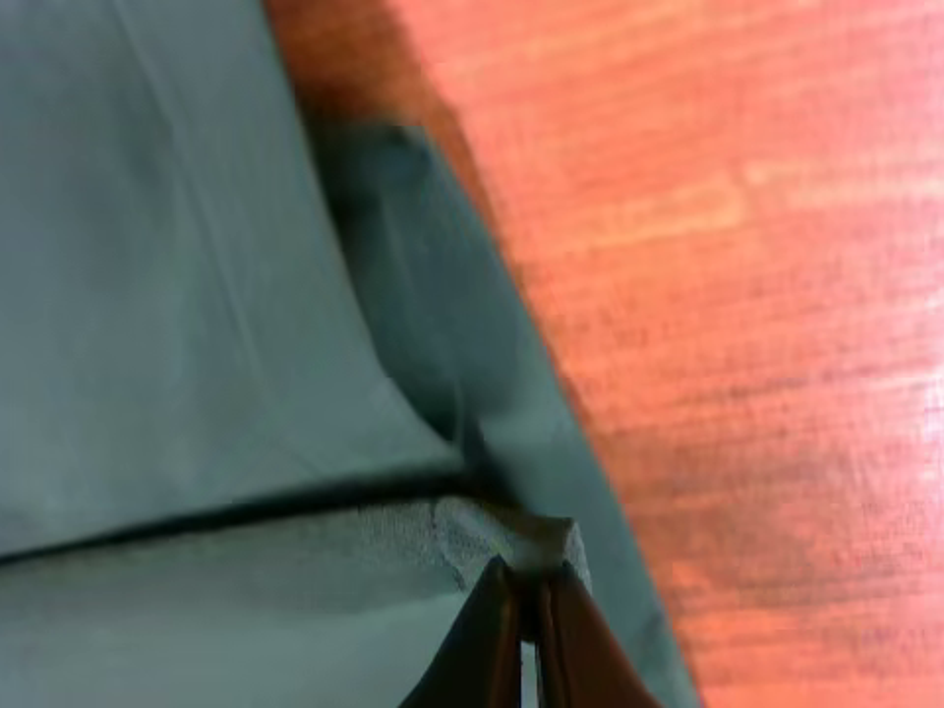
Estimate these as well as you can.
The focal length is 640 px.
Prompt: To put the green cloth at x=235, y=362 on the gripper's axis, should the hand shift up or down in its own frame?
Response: Up.

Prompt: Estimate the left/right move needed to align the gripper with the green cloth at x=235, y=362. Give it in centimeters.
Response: 5.0 centimeters left.

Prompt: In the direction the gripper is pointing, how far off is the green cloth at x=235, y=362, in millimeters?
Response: 23 millimeters.

